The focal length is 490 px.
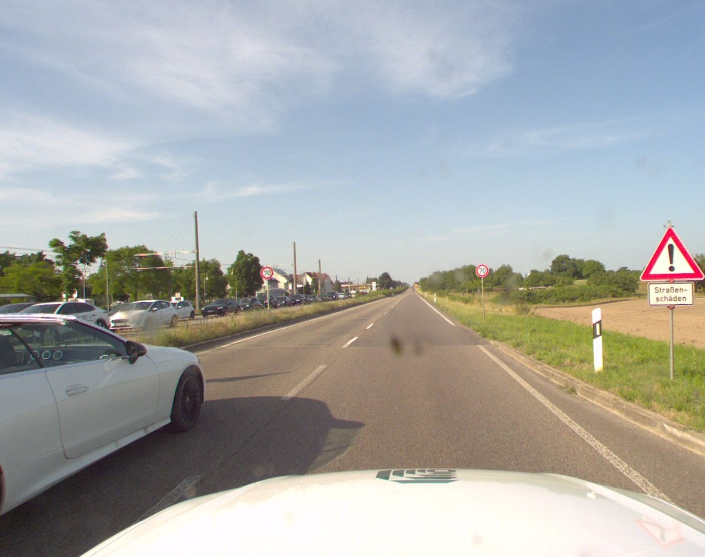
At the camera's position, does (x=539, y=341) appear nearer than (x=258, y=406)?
No

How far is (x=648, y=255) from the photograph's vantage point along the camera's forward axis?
663 centimetres

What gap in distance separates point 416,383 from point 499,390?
4.79ft

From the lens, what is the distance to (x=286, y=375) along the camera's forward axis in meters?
9.18

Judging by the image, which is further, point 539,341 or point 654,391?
point 539,341

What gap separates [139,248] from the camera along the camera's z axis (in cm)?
7480

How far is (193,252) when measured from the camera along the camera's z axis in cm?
5968

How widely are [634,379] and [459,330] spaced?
1169cm

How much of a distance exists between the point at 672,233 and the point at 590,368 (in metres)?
2.36

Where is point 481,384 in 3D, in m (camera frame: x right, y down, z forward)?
(2.12, 1.70, 7.72)

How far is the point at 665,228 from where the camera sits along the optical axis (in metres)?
6.53

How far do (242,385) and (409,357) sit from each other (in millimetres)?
4169

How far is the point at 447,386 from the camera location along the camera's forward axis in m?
7.68

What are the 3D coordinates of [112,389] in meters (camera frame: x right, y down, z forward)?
(-1.99, 0.92, 4.36)

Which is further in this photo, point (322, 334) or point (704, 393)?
point (322, 334)

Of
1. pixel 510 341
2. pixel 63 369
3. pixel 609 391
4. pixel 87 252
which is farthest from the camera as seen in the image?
pixel 87 252

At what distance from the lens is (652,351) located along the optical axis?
9847 millimetres

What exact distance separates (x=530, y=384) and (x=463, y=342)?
238 inches

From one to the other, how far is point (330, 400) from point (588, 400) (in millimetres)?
3630

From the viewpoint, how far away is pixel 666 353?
9514 millimetres

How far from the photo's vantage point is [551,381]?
7.75 m

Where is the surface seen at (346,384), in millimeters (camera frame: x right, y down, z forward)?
(-77, 1736, 8182)

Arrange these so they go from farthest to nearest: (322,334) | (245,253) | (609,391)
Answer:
(245,253)
(322,334)
(609,391)
